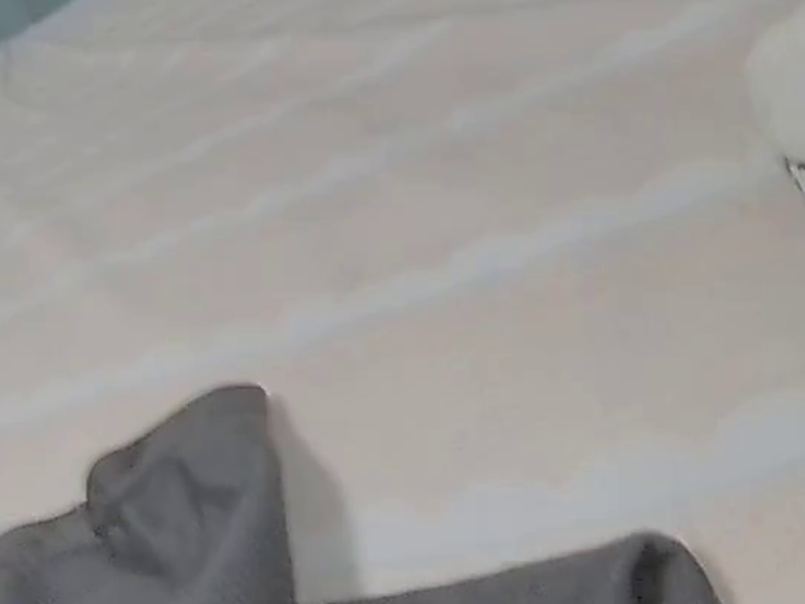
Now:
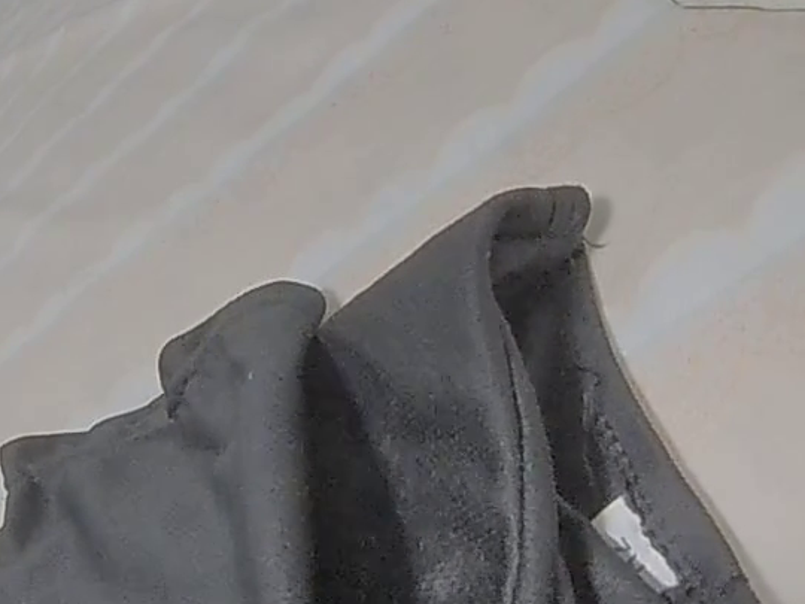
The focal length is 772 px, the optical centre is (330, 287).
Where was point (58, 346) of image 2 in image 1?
[42, 451]
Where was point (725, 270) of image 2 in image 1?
out of view
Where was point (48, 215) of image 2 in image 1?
[94, 268]
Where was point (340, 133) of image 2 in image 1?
[454, 360]
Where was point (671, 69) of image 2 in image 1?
out of view
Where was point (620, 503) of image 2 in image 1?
out of view
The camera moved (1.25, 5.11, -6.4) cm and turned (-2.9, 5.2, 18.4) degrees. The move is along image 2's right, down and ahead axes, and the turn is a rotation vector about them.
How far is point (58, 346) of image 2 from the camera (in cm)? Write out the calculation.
In image 1: (42, 451)
Lens distortion: too large to triangulate
Estimated depth ≈ 31.2 cm
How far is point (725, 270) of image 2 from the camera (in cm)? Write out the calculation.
In image 1: out of view, so can't triangulate
Estimated depth ≈ 14.3 cm
